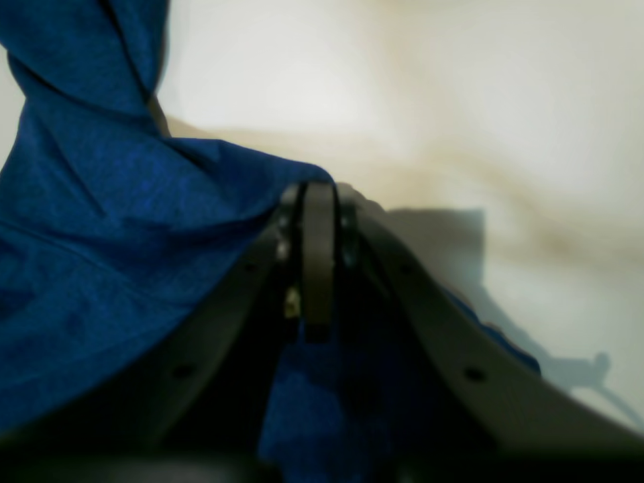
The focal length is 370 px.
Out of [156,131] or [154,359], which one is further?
[156,131]

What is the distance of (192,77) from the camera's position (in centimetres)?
15.6

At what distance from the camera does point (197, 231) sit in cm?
13.8

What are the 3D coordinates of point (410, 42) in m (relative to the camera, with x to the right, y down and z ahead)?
(0.035, -0.077, 0.142)

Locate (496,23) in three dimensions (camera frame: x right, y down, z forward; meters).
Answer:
(0.066, -0.082, 0.137)

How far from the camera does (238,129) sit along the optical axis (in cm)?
15.8

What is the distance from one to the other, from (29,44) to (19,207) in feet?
0.201

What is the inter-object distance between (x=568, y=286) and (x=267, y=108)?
0.478 ft

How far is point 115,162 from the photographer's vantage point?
137mm

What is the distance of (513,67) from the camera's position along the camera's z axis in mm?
139

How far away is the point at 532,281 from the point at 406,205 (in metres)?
0.062

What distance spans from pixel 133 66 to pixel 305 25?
69mm

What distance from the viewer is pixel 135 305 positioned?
0.147 metres

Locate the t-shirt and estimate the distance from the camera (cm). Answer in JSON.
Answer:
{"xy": [97, 235], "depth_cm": 14.3}

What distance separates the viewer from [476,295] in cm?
15.7

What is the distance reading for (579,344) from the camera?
155mm

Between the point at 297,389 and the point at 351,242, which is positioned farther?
the point at 297,389

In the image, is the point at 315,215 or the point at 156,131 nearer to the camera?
the point at 315,215
